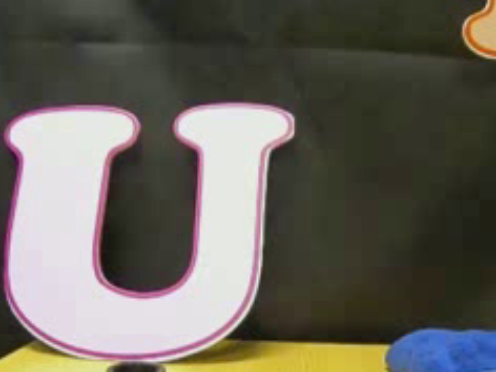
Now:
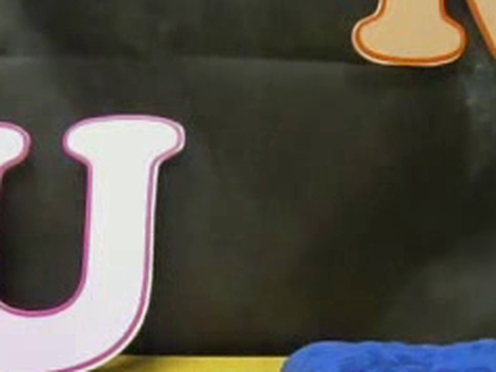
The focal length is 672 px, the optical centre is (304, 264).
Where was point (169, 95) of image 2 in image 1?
[279, 85]
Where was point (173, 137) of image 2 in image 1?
[283, 125]
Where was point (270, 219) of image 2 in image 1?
[377, 209]
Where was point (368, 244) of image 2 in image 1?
[473, 236]
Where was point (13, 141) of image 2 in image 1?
[123, 126]
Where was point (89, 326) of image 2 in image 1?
[197, 309]
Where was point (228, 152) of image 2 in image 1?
[337, 141]
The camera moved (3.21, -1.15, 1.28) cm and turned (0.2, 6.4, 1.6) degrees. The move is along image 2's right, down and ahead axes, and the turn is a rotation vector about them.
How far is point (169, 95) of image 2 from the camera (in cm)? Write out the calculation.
Match in image 1: (279, 85)
Lens distortion: too large to triangulate
Depth ≈ 64.6 cm
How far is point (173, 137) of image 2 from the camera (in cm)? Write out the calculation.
Match in image 1: (283, 125)
Lens distortion: too large to triangulate
Depth ≈ 65.9 cm
